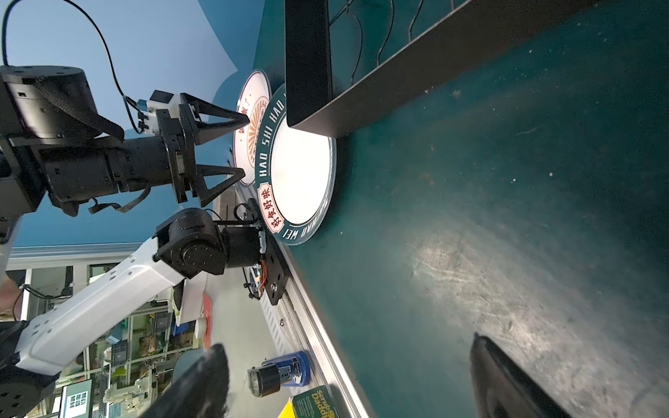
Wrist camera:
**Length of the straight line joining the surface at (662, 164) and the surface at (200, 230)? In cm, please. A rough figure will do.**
About 43 centimetres apart.

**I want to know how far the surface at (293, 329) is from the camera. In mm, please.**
It's about 391 millimetres away.

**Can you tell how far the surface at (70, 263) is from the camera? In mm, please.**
Around 637 millimetres.

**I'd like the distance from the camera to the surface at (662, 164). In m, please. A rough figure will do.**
It's about 0.12 metres away.

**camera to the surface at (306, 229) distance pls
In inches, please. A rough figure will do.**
The depth is 13 inches.

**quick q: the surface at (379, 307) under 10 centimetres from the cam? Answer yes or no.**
no

